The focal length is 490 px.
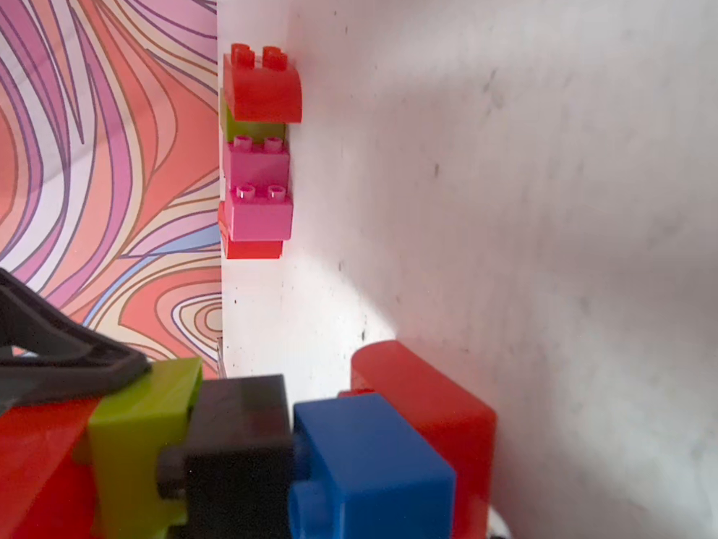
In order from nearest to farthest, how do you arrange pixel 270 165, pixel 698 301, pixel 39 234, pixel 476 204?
1. pixel 698 301
2. pixel 476 204
3. pixel 270 165
4. pixel 39 234

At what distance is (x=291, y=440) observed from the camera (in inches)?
3.45

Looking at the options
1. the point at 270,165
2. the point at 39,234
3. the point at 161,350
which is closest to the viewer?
the point at 270,165

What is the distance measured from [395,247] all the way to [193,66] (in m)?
0.615

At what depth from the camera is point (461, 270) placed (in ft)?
0.362

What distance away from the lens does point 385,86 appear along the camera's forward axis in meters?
0.145

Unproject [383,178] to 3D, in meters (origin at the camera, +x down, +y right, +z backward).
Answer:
(-0.025, 0.007, -0.148)

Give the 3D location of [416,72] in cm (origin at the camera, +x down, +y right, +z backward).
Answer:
(-4.6, 1.4, -12.6)

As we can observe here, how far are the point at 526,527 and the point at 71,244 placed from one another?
708 millimetres

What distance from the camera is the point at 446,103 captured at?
0.369 feet

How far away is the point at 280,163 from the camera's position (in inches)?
10.38

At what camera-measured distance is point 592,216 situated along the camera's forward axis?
0.076 metres

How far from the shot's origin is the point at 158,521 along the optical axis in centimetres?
9.6

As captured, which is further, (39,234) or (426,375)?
(39,234)

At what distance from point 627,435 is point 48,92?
725 mm

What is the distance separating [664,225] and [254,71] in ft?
0.687

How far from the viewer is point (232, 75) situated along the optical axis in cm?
23.2

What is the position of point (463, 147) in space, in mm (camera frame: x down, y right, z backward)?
(-24, 22, -107)

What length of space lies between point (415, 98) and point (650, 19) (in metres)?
0.067

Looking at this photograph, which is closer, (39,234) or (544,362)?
(544,362)

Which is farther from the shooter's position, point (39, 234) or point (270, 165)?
point (39, 234)

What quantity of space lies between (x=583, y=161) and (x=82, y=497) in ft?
0.346

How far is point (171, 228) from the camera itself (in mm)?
691
